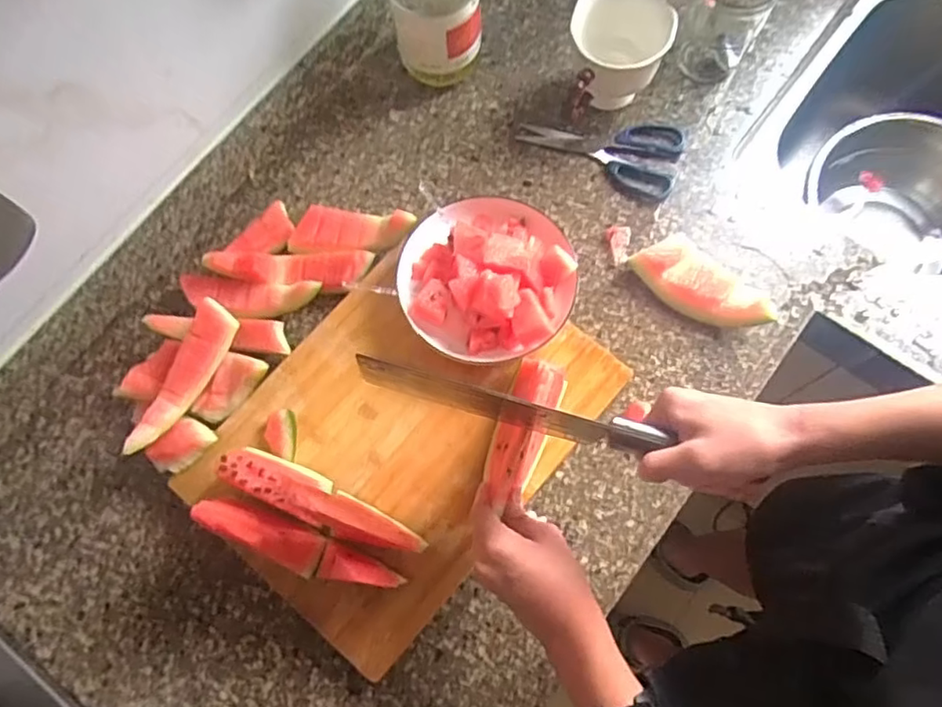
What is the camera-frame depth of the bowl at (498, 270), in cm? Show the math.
Edges: (395, 279), (578, 279)
Actual size across the line of sight ≈ 17.8 cm
Size in pixels = 578 - 395 = 183 px
Focal length ≈ 620 px
Distance = focal length × actual size / size in pixels = 620 × 17.8 / 183 = 60.3 cm
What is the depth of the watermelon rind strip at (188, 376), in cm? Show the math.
Edges: (213, 300), (128, 456)
Actual size across the line of sight ≈ 16.6 cm
Size in pixels = √((213 - 128)² + (456 - 300)²) = 178 px
Distance = focal length × actual size / size in pixels = 620 × 16.6 / 178 = 57.8 cm
